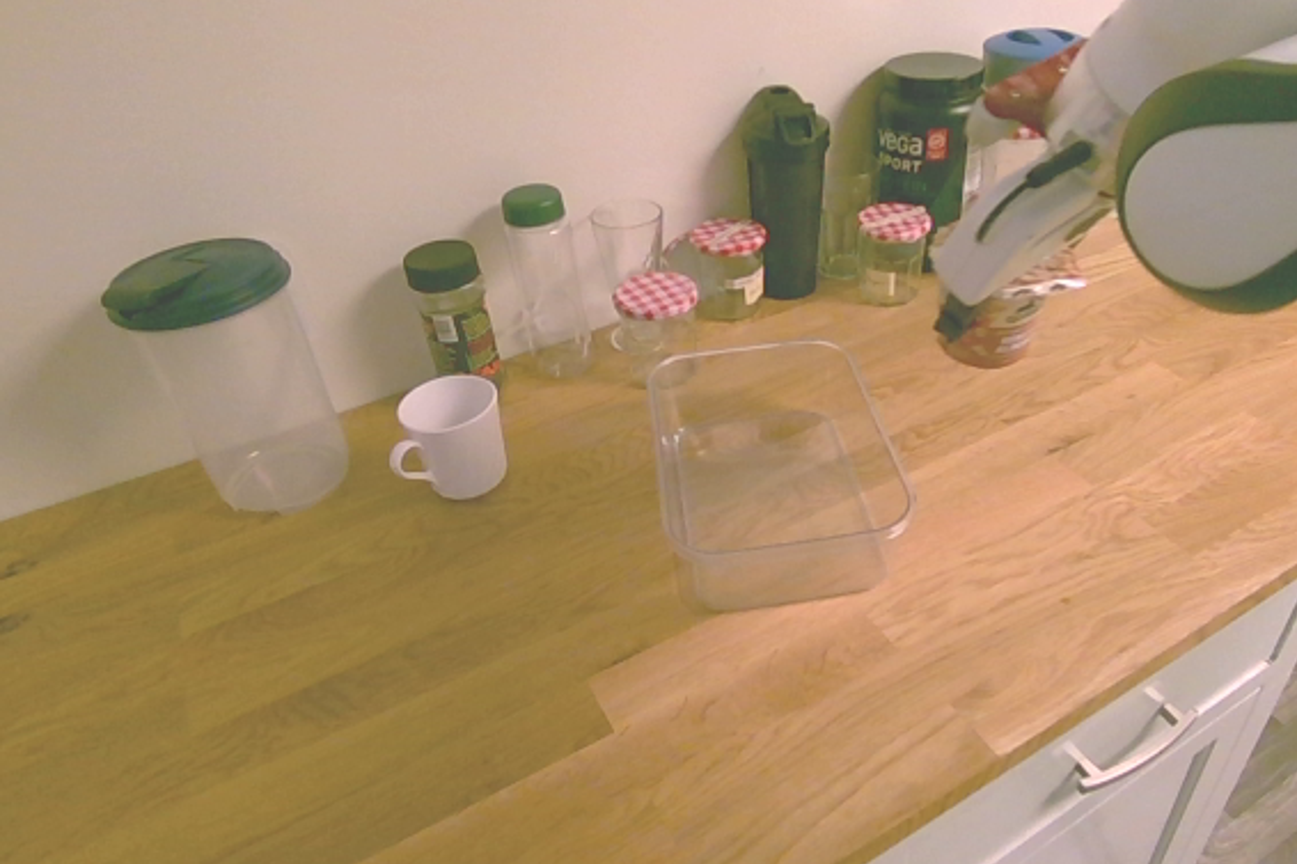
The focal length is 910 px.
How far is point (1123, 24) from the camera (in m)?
0.45
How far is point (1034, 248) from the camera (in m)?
0.53
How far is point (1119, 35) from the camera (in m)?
0.46
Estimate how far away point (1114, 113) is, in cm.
46.6
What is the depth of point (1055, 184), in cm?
49.9
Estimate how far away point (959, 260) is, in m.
0.53
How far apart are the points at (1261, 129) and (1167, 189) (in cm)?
3.9
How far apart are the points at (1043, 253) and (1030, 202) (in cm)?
7.1
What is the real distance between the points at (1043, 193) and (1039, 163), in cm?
2.2
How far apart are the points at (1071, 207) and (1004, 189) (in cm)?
4.1
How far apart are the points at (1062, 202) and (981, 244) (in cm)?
4.7
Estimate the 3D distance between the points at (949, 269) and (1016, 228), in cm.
5.3
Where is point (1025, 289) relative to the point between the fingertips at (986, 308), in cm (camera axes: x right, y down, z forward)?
3.2, -1.5, 0.9
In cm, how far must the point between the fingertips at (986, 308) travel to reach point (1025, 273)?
3.9
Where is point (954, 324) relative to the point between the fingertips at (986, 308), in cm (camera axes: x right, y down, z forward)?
-3.1, 1.5, -3.0
